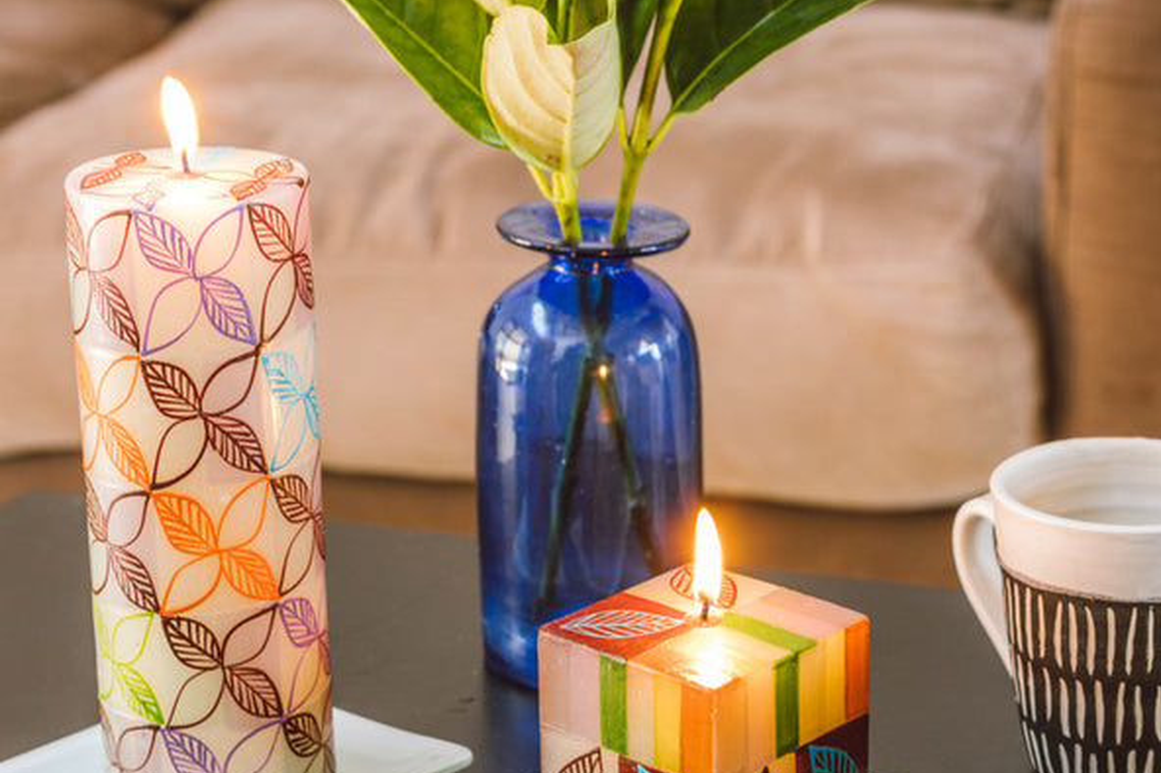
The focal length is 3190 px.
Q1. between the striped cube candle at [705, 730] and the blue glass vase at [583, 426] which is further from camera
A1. the blue glass vase

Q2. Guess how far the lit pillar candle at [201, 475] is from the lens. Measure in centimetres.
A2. 96.2cm

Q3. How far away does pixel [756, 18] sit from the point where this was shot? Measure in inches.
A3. 42.3in

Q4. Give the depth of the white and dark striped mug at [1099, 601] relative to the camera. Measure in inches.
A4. 39.3in

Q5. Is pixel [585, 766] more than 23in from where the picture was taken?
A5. yes

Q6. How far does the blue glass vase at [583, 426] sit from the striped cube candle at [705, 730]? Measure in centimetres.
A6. 19.2cm

